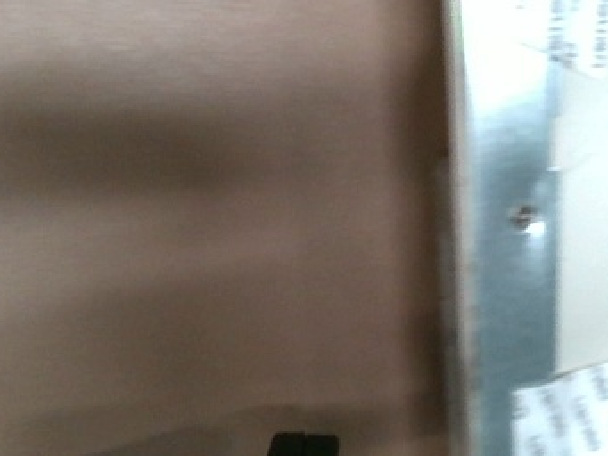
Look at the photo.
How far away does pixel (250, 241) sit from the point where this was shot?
16.5 cm.
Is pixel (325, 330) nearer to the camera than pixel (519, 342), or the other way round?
Pixel (519, 342).
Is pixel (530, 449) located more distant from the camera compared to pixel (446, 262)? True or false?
False.
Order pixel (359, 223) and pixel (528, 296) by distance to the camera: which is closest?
Pixel (528, 296).
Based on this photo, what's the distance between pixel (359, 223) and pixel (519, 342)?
4.9 cm.
